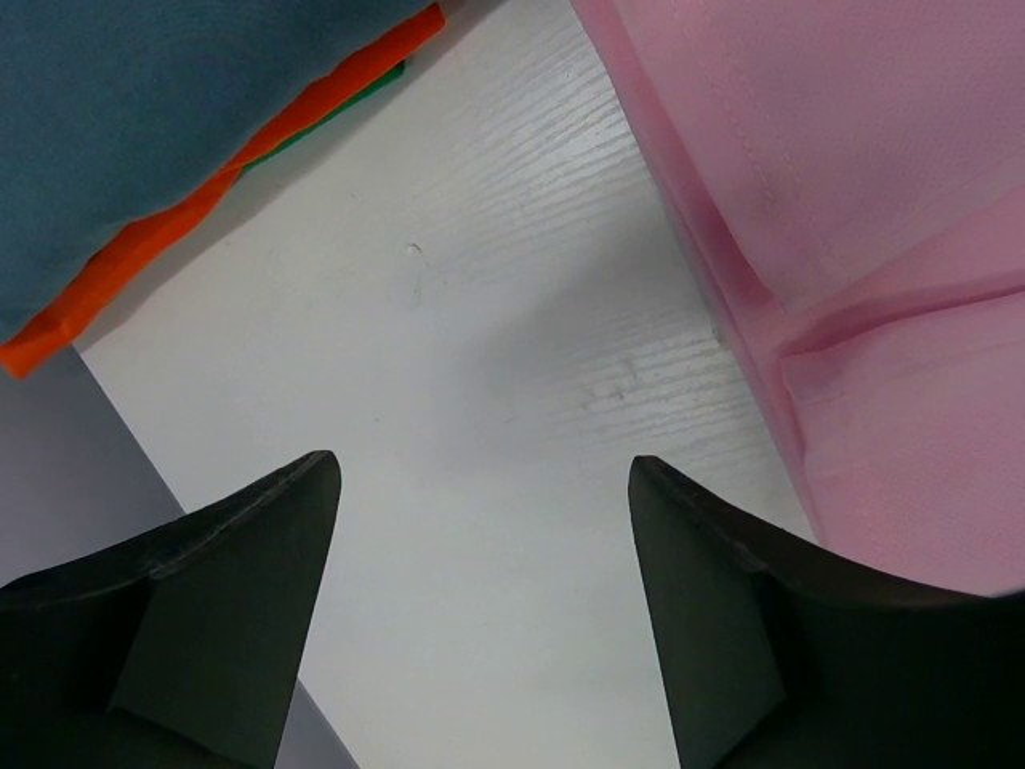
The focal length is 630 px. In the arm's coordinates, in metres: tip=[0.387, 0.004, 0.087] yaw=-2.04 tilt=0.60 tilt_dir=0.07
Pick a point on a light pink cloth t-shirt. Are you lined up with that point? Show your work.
Light pink cloth t-shirt: pixel (830, 143)
Where the gripper would land if lowered straight down: (559, 371)
Error right in the picture ≈ 0.070 m
Error up in the picture ≈ 0.072 m
Picture right, in the arm's axes = (cos(yaw), sin(yaw)) = (cos(-2.04), sin(-2.04)) = (-0.452, -0.892)
Picture up, in the arm's axes = (-sin(yaw), cos(yaw)) = (0.892, -0.452)
Move = error right · picture right + error up · picture up = 0.070 · (-0.452, -0.892) + 0.072 · (0.892, -0.452) = (0.033, -0.095) m
New position = tip + move = (0.387, 0.004) + (0.033, -0.095) = (0.420, -0.091) m
Distance to move = √(0.033² + (-0.095)²) = 0.101 m
Lined up (within 0.02 m)? 0.101 ≥ 0.02, so no
